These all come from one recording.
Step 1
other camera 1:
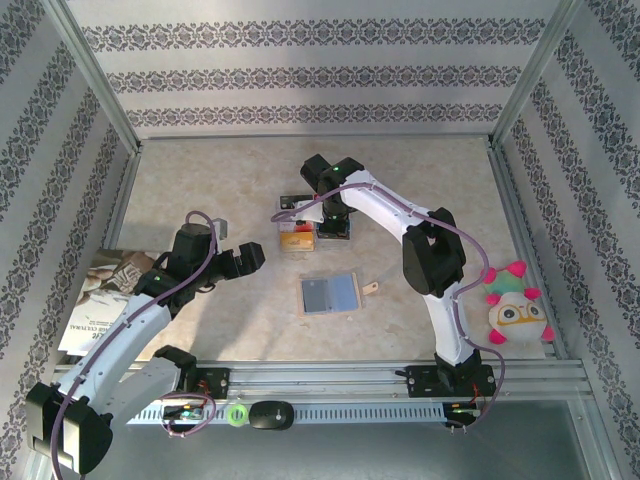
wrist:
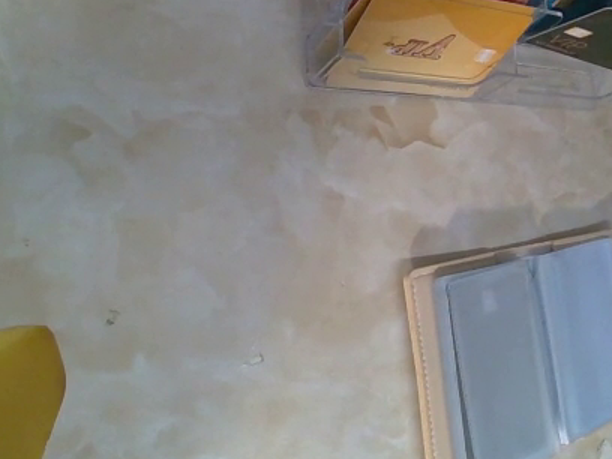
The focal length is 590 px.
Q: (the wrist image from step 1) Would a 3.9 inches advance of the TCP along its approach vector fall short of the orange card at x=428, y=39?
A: Yes
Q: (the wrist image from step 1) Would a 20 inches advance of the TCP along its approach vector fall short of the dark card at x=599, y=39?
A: No
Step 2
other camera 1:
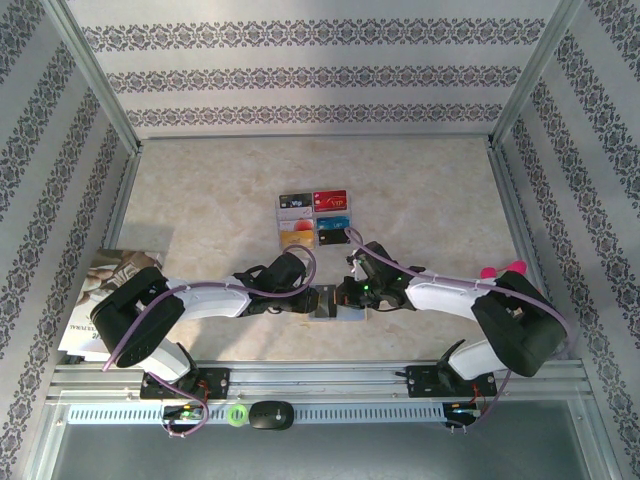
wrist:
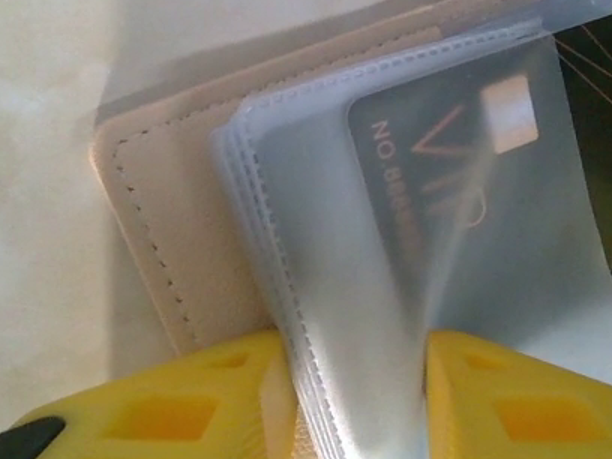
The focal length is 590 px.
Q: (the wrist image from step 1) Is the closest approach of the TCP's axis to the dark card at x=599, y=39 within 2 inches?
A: No
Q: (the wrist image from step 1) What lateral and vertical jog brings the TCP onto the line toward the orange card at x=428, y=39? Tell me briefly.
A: Translate 1.2 inches right and 0.0 inches up.
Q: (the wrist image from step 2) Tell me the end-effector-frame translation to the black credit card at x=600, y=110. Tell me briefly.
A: Shift 1.7 inches right, 1.2 inches up and 1.2 inches forward.
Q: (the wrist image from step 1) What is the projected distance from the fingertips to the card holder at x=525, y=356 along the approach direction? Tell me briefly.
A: 5.7 inches more.
